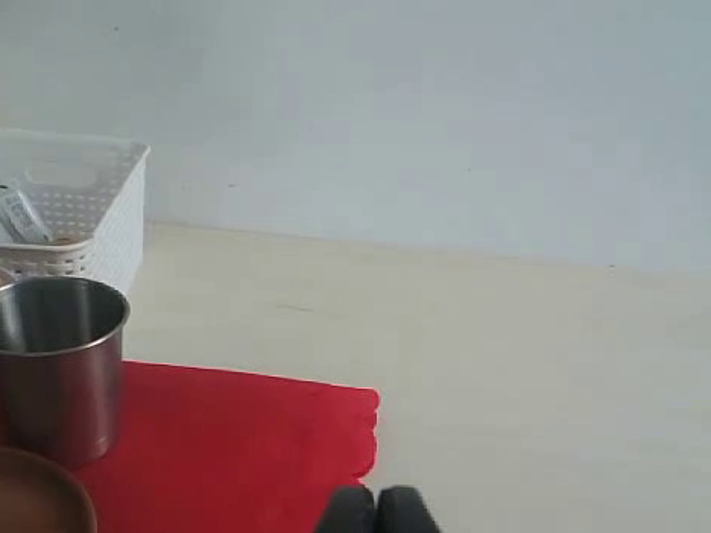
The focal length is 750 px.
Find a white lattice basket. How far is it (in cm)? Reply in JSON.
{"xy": [81, 181], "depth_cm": 62.0}
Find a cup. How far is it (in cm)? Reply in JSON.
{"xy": [44, 333], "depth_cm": 41.2}
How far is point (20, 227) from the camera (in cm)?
51.1
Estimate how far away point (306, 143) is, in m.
0.654
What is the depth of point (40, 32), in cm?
61.8
